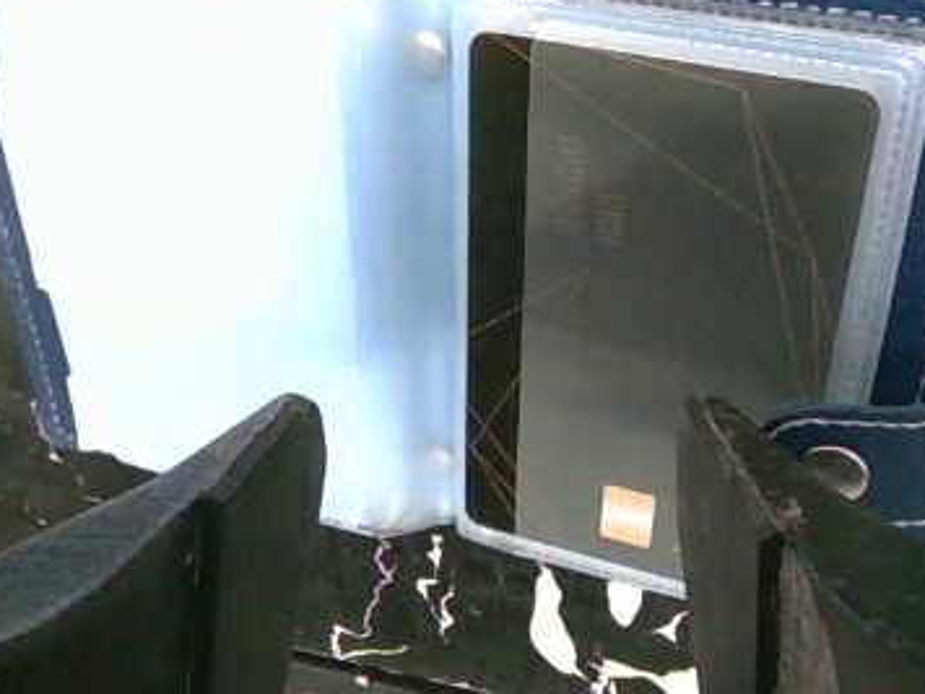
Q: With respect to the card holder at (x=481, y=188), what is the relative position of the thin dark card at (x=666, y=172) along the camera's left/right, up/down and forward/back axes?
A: right 2.5cm; up 0.1cm; back 1.1cm
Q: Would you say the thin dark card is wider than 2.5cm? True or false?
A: true
